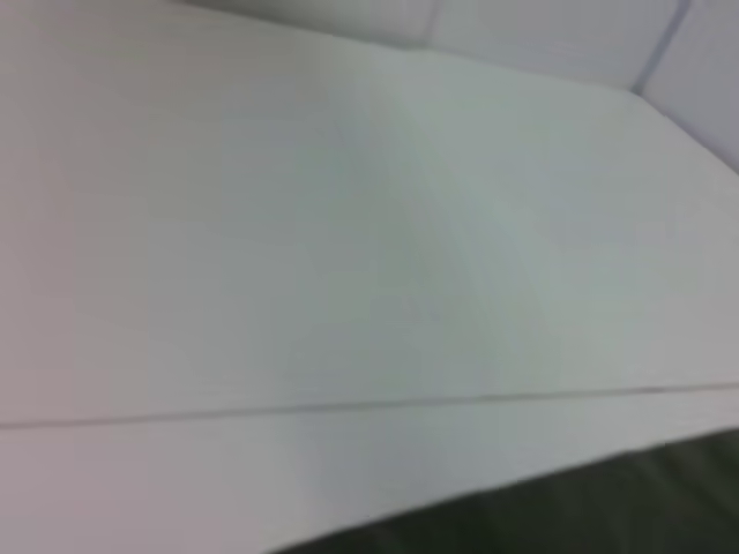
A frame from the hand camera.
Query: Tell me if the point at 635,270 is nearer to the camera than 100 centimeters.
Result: yes
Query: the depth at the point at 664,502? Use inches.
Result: I'd say 15.6 inches.
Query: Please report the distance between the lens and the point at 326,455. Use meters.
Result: Maybe 0.345 meters.
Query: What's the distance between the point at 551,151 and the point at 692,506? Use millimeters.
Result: The distance is about 452 millimeters.
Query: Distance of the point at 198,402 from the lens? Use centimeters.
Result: Around 34.7 centimeters.
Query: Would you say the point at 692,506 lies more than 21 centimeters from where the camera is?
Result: yes
